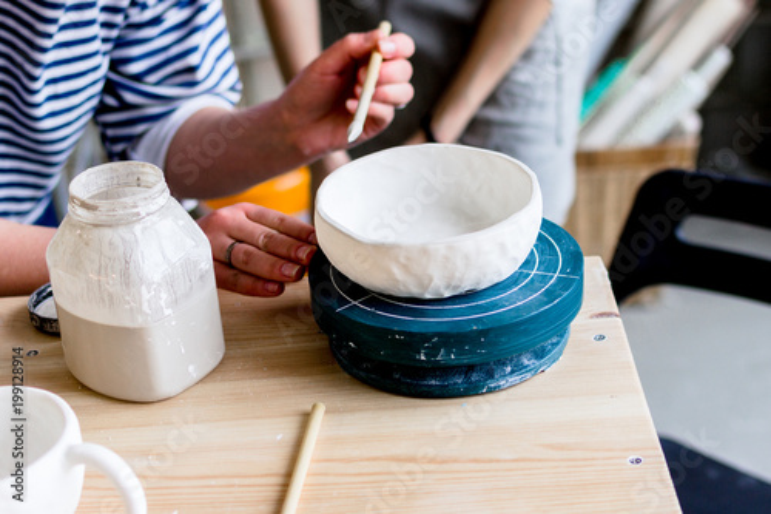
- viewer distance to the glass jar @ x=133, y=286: 33.5 inches.
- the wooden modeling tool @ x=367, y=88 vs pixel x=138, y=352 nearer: Pixel x=138, y=352.
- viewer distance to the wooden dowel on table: 32.5 inches.
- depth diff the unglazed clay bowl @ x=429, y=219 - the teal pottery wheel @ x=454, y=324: 5.5 inches.
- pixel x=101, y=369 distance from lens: 35.1 inches.
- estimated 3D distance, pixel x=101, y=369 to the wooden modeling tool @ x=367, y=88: 13.3 inches.
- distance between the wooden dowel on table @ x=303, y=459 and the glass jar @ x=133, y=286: 6.6 inches.
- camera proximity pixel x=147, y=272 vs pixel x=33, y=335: Pixel x=147, y=272.
